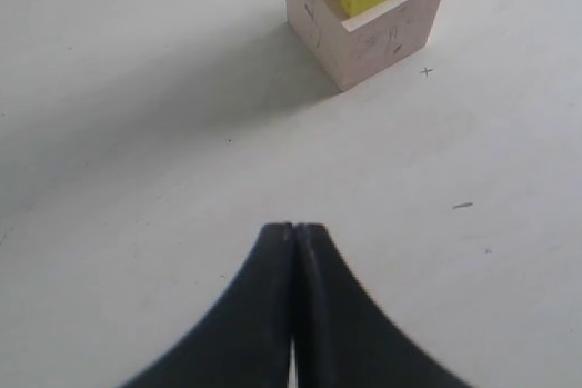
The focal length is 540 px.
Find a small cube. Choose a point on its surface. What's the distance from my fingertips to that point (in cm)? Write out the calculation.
Where the fingertips would meet: pixel (300, 264), depth: about 12.0 cm
Small cube: pixel (353, 48), depth: about 35.9 cm
Ahead = object depth - fingertip depth = 35.9 - 12.0 = 23.9 cm
Right of the fingertips: about 3.8 cm
Down from the fingertips: about -7.8 cm
Straight-line distance = sqrt(ahead^2 + right^2 + down^2) = sqrt(23.9^2 + 3.8^2 + (-7.8)^2) = 25.4 cm
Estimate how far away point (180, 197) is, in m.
0.38
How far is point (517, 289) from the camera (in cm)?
34.0
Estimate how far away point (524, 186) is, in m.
0.37
